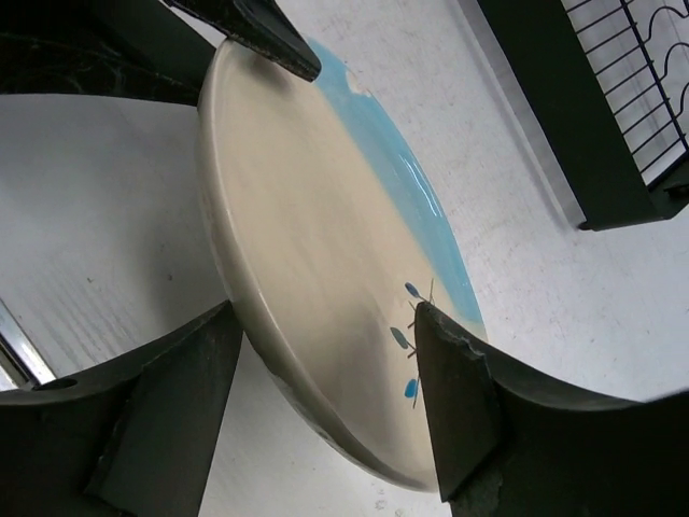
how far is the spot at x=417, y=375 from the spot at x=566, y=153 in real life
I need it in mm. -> around 225 mm
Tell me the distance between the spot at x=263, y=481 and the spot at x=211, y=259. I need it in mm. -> around 130 mm
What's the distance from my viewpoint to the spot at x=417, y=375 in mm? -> around 163 mm
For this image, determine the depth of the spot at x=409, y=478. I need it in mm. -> around 134 mm
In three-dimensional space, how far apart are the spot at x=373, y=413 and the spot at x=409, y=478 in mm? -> around 25 mm
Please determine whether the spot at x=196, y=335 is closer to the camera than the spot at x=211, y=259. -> yes
